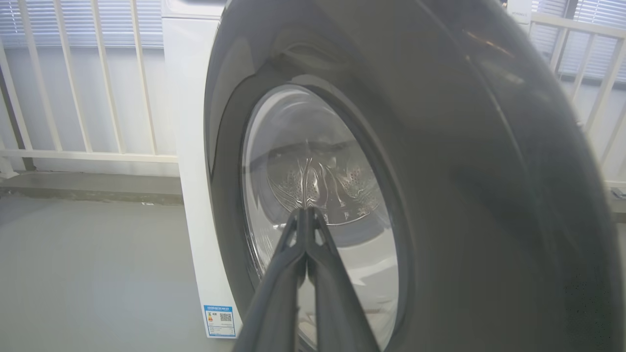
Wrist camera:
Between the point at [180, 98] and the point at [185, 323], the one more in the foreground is the point at [180, 98].
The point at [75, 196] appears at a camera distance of 46.4 inches.
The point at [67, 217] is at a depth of 41.4 inches.
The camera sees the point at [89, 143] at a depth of 44.8 inches.
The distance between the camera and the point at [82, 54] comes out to 39.7 inches.
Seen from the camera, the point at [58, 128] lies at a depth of 44.6 inches.
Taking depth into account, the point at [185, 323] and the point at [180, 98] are 23.0 inches apart.
